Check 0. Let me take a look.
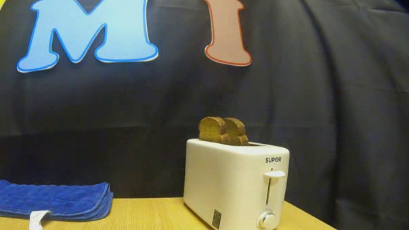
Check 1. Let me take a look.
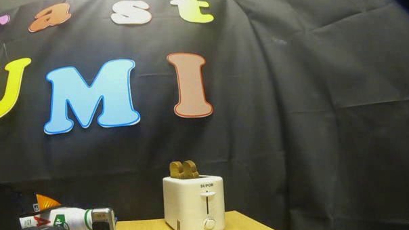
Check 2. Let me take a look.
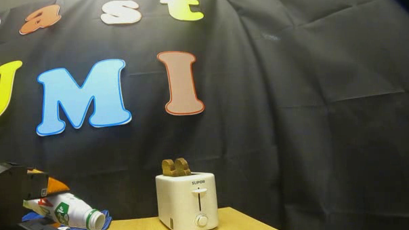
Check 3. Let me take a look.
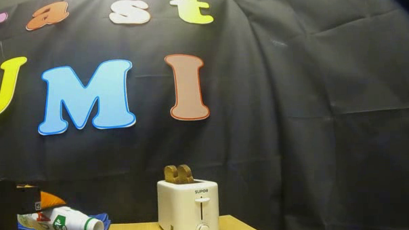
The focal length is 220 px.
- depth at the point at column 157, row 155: 71.4 centimetres.
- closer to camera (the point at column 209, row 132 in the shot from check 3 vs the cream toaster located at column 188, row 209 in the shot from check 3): The cream toaster located at column 188, row 209 in the shot from check 3.
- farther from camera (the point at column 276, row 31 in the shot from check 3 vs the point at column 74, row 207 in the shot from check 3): The point at column 276, row 31 in the shot from check 3.
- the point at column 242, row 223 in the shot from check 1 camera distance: 54.3 centimetres.
